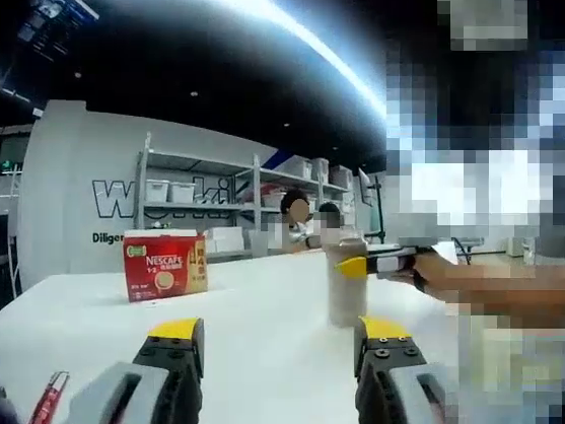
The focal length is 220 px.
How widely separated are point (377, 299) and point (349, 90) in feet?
9.018

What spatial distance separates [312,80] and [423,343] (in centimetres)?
268.5

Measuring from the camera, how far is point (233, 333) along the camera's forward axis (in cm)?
31.7

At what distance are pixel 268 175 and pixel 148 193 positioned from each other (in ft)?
5.908

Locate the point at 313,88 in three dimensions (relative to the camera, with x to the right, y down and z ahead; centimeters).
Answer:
(38.8, -156.3, 237.6)

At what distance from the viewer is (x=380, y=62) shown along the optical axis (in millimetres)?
1754

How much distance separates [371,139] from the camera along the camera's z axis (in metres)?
3.766

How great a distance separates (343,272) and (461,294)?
0.667 ft

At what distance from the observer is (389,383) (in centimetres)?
4.5

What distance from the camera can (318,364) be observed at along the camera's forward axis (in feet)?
0.707

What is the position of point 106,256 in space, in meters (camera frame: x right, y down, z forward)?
(-2.058, 0.478, 1.825)

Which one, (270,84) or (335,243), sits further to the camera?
(270,84)

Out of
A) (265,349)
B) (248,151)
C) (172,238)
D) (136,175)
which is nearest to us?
(265,349)

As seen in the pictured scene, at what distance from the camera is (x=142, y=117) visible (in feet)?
7.397

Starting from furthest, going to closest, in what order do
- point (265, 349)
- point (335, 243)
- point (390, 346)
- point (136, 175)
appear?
point (136, 175) → point (335, 243) → point (265, 349) → point (390, 346)

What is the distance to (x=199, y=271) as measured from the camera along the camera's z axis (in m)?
0.569

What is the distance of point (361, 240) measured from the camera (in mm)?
332

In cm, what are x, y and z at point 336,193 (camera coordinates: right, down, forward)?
(117.3, -41.7, 459.4)

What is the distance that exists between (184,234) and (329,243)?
41.9 centimetres

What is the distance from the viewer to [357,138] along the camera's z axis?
3751 mm

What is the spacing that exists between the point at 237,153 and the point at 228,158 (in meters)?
0.217

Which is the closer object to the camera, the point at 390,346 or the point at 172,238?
the point at 390,346

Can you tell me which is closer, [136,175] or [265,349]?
[265,349]
